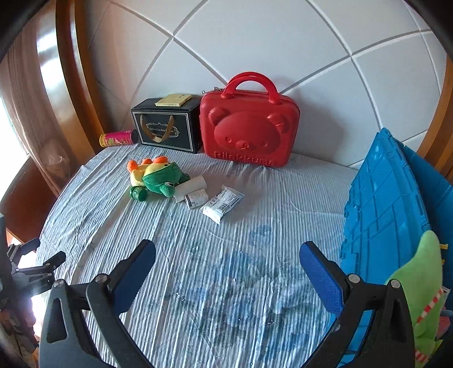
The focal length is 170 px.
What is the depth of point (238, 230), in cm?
44.7
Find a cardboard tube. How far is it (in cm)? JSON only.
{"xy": [191, 184], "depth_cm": 49.3}
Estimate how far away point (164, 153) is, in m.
0.652
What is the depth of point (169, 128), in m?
0.560
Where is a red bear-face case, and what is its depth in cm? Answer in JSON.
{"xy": [249, 124], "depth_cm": 45.3}
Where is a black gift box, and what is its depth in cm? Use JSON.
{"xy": [164, 127], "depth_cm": 58.7}
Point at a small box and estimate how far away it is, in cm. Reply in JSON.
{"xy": [197, 199], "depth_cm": 47.6}
